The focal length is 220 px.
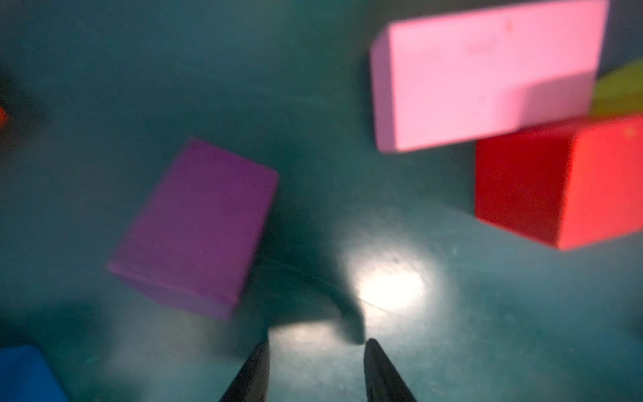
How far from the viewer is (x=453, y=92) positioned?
5.8 centimetres

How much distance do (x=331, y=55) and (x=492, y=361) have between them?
0.14m

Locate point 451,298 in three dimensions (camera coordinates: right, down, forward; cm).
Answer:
(5.8, 3.2, 9.7)

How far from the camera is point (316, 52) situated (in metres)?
0.07

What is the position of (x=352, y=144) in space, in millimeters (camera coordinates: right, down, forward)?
(12, -23, 75)

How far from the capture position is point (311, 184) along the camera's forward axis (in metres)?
0.08

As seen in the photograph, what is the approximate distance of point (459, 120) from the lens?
6.1 cm

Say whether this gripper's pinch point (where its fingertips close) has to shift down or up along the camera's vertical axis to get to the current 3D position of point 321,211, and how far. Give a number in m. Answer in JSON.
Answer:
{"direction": "up", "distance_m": 0.053}

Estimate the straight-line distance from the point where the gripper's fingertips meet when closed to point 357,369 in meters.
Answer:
0.02

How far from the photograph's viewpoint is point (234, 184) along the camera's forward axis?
0.07 metres

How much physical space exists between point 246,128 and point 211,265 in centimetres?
4.0

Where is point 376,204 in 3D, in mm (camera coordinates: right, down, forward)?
(22, -4, 82)

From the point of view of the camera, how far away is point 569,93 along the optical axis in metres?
0.06

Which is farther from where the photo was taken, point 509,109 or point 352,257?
point 352,257

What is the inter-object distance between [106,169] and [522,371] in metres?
0.20

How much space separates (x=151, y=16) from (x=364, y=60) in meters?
0.06

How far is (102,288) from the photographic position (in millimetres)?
80

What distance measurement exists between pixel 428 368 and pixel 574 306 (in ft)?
0.24

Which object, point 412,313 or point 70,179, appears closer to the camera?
point 70,179

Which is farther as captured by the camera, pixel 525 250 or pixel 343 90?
pixel 525 250

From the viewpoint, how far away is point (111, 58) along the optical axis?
62 millimetres

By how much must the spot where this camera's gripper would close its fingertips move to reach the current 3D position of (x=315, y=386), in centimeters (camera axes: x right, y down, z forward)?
(0.0, 2.1, 0.7)

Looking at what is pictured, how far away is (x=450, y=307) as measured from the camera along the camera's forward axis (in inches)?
3.86

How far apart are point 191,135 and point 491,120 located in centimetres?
8.7

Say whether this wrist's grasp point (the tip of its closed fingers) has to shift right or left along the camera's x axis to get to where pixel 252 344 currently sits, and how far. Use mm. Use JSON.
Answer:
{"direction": "left", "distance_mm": 27}
